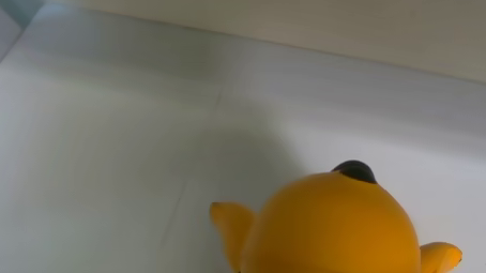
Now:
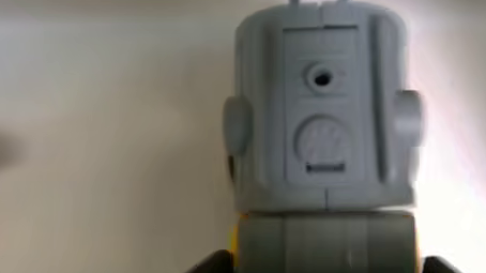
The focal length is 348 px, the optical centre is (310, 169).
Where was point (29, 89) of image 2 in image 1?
[424, 204]
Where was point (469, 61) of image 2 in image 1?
out of view
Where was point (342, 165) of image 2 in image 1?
out of view
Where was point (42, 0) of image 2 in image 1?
[430, 146]
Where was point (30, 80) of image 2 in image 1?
[425, 198]
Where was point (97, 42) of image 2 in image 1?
[468, 181]
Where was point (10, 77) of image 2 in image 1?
[412, 194]
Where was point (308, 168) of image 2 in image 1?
out of view
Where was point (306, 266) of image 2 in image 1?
out of view
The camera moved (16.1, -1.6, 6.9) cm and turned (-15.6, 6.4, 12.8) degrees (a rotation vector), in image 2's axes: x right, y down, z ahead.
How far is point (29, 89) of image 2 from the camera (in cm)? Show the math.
Match in image 1: (424, 204)
Lens distortion: small
Corrected for the turn = (424, 204) rotated by (15.6, -6.4, -12.8) degrees = (378, 88)
Shift in x = 378 - 29 = 349 px
Pixels from centre = 378 - 310 = 68 px
Depth = (focal length * move right - pixels from centre * move ahead) / shift = (348 * 16.1 - 68 * 6.9) / 349 = (5602.8 - 469.2) / 349 = 5133.6 / 349 = 14.7 cm
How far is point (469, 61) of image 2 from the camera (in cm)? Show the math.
Match in image 1: out of view, so can't triangulate
Depth by eye: about 16.0 cm
